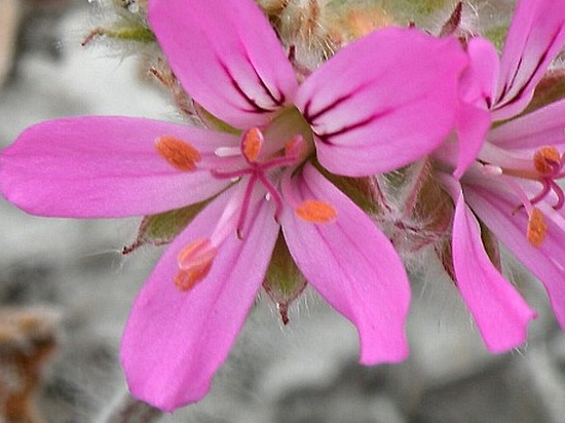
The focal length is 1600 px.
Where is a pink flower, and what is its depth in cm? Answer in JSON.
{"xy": [246, 176], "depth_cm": 8.1}
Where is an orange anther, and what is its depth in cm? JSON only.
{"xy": [178, 152], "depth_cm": 7.9}
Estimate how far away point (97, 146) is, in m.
0.079
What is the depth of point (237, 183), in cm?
8.2
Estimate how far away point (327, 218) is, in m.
0.078
